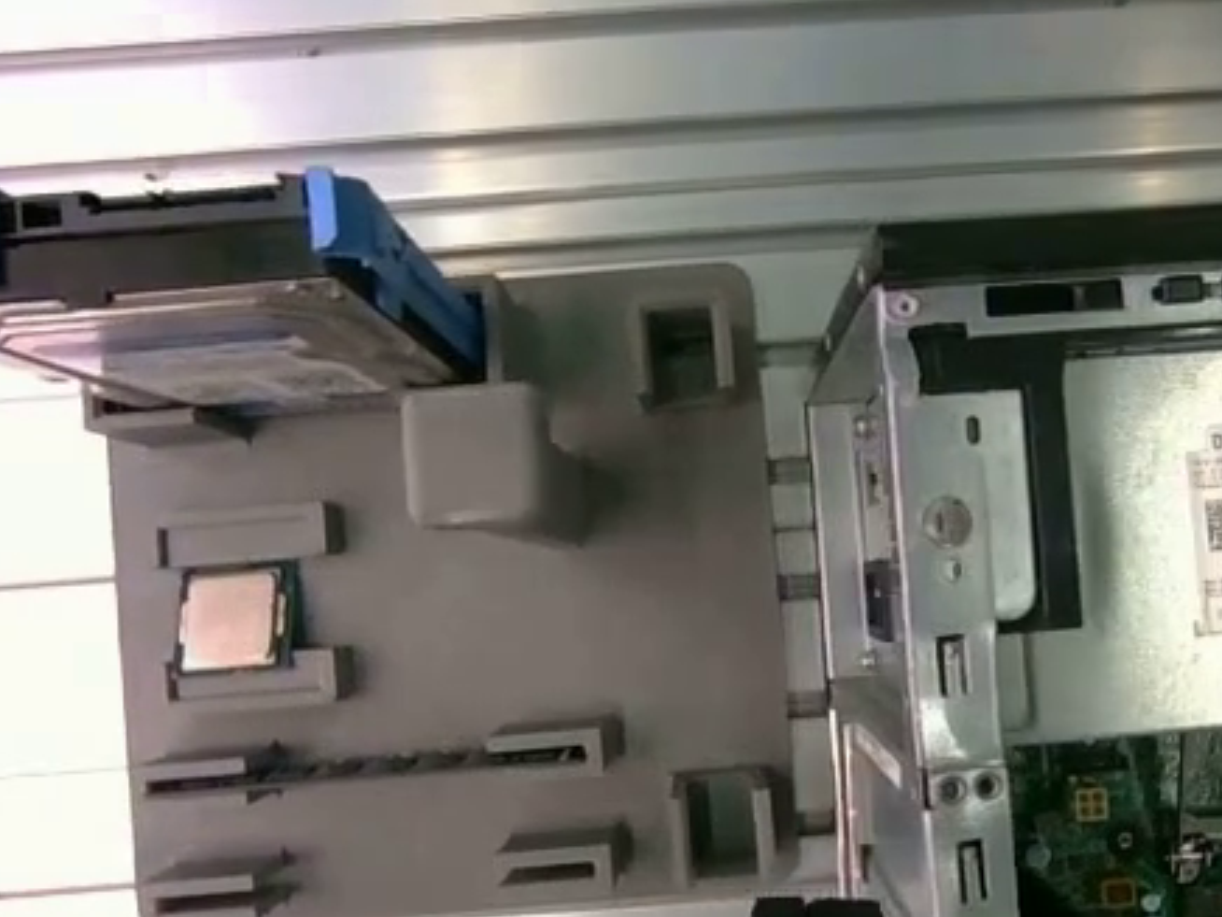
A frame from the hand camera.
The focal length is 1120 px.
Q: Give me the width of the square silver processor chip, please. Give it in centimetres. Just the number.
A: 3.4
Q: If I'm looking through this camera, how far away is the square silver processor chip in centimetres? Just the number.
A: 35.5
